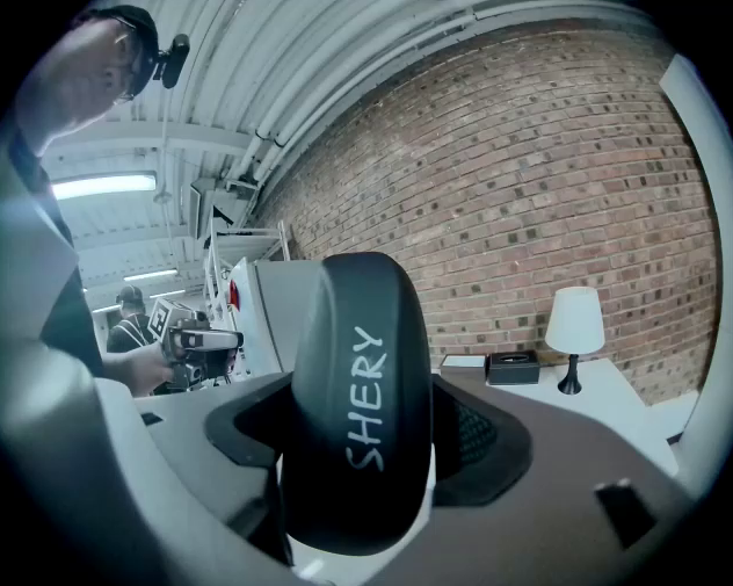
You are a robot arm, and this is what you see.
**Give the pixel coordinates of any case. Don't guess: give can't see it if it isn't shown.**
(514, 369)

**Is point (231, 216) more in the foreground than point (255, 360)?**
No

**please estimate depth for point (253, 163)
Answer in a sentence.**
Point (253, 163) is at a depth of 1.315 meters.

